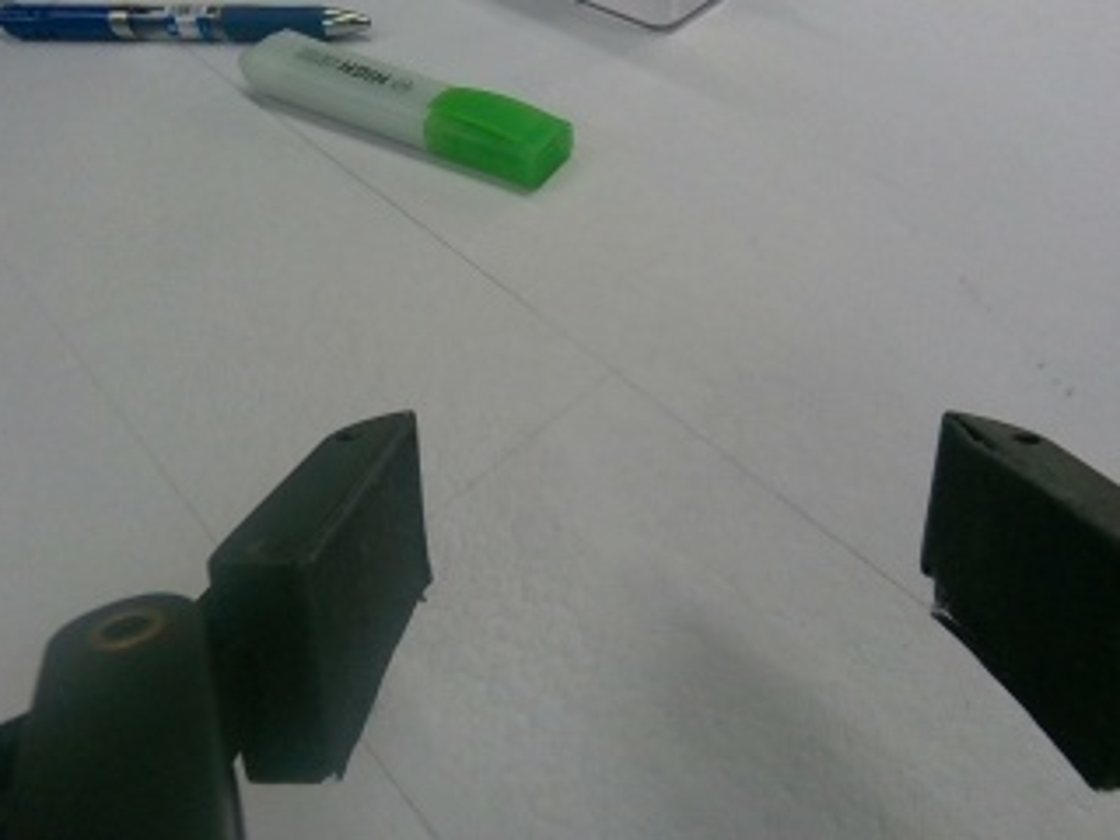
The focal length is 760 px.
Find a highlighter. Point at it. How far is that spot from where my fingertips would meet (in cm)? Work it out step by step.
Where the fingertips would meet: at (667, 463), depth ≈ 11.2 cm
Highlighter: at (470, 127), depth ≈ 22.5 cm
Ahead = object depth − fingertip depth = 22.5 − 11.2 = 11.3 cm
Right of the fingertips ≈ -4.9 cm
Down from the fingertips ≈ -9.3 cm
Total distance = √(ahead² + right² + down²) = √(11.3² + (-4.9)² + (-9.3)²) = 15.4 cm
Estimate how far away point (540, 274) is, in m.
0.208
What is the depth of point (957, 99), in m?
0.253
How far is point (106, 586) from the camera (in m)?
0.157
